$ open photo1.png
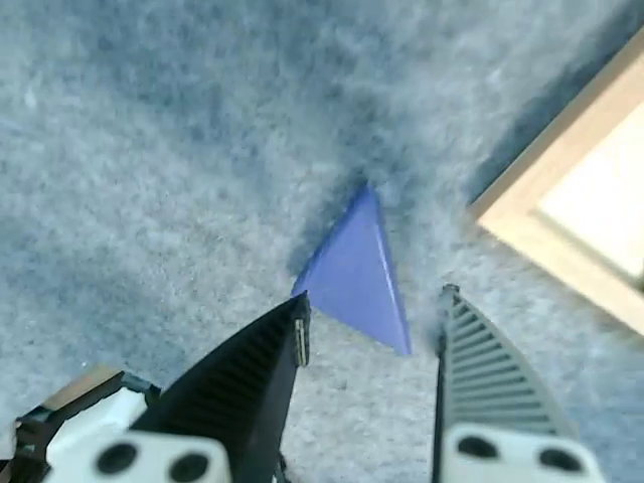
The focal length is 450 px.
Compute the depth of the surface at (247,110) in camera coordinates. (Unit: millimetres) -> 129 millimeters.
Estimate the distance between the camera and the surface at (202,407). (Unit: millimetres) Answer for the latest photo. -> 88 millimeters.
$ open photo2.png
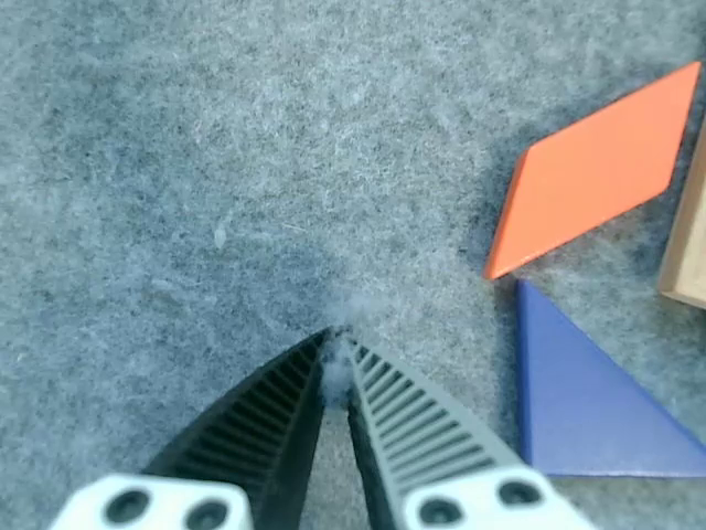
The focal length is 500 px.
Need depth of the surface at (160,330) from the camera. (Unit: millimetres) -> 136 millimeters.
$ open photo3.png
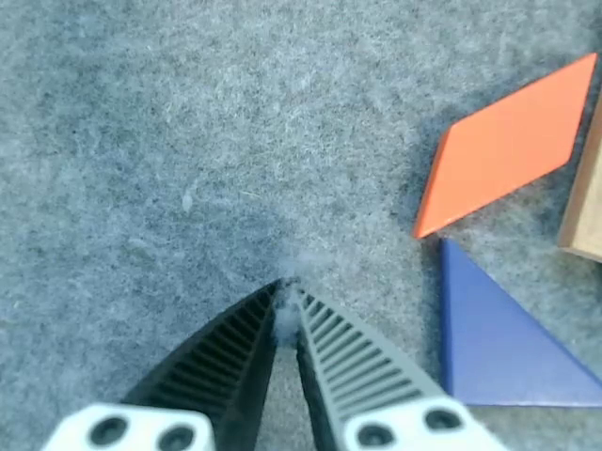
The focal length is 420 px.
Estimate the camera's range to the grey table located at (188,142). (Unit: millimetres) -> 138 millimeters.
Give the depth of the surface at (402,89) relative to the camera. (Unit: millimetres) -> 134 millimeters.
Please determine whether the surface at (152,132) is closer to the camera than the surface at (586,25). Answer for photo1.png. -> No.
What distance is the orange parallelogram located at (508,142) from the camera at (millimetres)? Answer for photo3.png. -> 121 millimeters.
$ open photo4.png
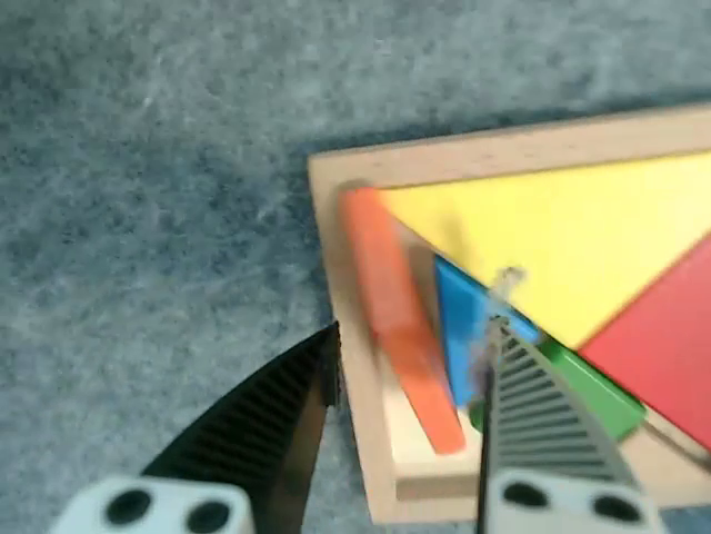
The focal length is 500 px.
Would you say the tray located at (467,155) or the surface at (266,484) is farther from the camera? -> The tray located at (467,155).
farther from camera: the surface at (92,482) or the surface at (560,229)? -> The surface at (92,482).
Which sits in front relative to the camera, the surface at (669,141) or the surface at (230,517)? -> The surface at (230,517).
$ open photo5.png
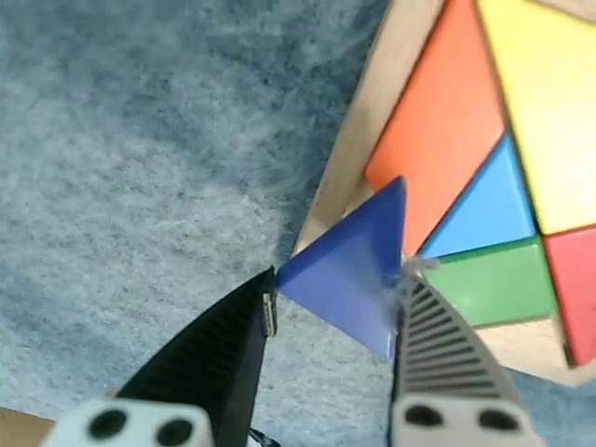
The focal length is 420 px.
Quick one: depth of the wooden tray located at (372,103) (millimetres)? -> 104 millimeters.
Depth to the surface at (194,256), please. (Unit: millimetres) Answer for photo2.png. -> 136 millimeters.
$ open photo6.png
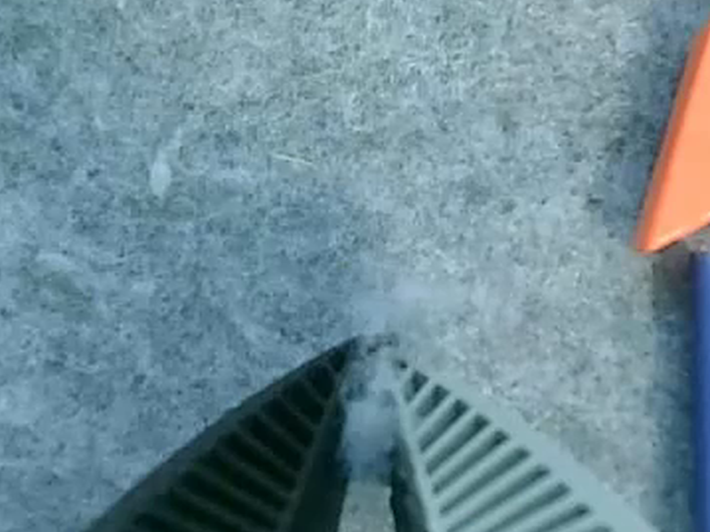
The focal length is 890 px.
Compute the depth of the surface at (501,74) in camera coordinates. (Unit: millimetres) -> 132 millimeters.
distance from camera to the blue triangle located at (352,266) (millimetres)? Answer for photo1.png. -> 140 millimeters.
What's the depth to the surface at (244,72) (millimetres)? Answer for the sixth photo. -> 136 millimeters.
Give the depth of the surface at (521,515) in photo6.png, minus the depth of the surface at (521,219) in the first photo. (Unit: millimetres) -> -41 millimeters.
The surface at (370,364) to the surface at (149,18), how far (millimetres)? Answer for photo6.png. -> 63 millimeters.
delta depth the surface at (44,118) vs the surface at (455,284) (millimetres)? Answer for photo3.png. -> 21 millimeters.
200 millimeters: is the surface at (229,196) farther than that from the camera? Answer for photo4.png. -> No.
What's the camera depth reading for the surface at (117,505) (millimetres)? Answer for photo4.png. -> 74 millimeters.
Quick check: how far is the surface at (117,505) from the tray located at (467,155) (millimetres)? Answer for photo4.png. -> 95 millimeters.
